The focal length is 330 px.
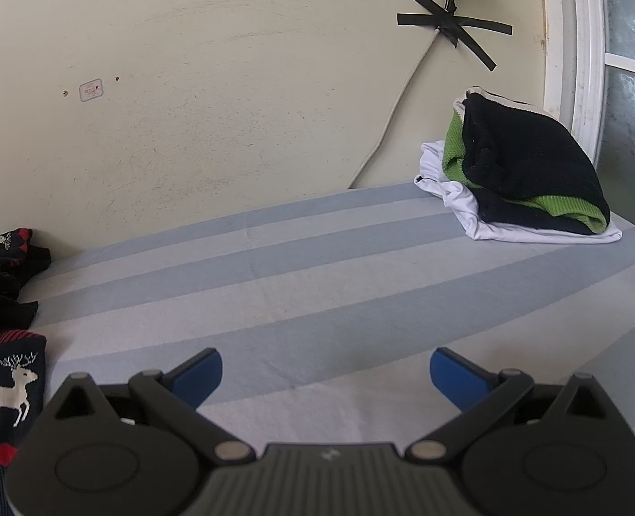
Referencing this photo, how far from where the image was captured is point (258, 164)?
44.2 centimetres

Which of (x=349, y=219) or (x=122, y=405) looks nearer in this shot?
(x=122, y=405)

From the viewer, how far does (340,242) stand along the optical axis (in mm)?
339

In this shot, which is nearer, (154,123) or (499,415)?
(499,415)

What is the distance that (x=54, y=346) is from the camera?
23.4cm

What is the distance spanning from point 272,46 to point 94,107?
0.249 meters

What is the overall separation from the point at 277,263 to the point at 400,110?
1.021 ft

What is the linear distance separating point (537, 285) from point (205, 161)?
0.417 meters

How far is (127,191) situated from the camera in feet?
1.323

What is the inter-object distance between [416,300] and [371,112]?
312 millimetres

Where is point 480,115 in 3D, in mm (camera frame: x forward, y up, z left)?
(328, 169, -188)

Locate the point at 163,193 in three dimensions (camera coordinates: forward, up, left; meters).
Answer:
(0.422, 0.091, 0.216)

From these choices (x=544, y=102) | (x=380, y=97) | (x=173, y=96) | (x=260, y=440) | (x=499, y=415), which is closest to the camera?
(x=499, y=415)

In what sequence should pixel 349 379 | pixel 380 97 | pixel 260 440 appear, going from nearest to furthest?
pixel 260 440, pixel 349 379, pixel 380 97

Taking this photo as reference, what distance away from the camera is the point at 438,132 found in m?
0.484

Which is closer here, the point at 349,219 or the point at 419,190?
the point at 349,219

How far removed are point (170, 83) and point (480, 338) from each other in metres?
0.439

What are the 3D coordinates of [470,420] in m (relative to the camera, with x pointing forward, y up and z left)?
(0.063, -0.037, -0.035)

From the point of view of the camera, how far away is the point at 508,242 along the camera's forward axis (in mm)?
310

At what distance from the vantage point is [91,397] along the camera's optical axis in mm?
65

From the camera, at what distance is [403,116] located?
459mm

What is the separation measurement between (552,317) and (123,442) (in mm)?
281

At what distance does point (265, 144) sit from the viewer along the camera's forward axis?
0.430 m
